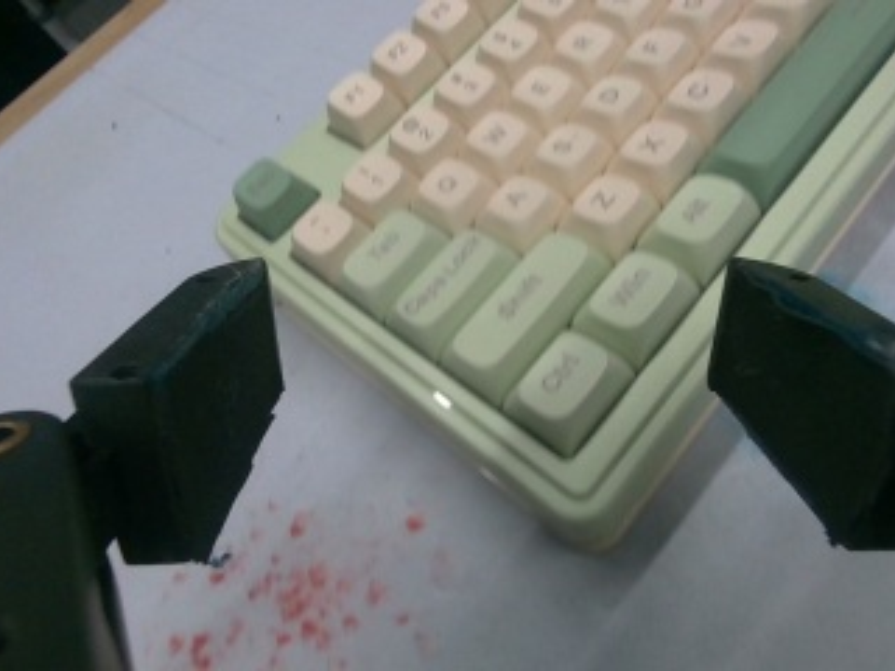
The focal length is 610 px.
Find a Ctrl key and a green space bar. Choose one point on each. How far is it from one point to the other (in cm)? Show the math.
Ctrl key: at (569, 390), depth ≈ 11.8 cm
Green space bar: at (770, 141), depth ≈ 13.2 cm
Difference across the image ≈ 7.1 cm
Depth difference = 13.2 - 11.8 = 1.4 cm
Distance = √(difference across the image² + depth difference²) = √(7.1² + 1.4²) = 7.2 cm
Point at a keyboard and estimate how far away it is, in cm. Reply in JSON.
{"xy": [566, 146], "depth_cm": 14.8}
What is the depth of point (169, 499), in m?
0.073
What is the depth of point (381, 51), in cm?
17.9
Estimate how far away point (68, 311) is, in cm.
23.1
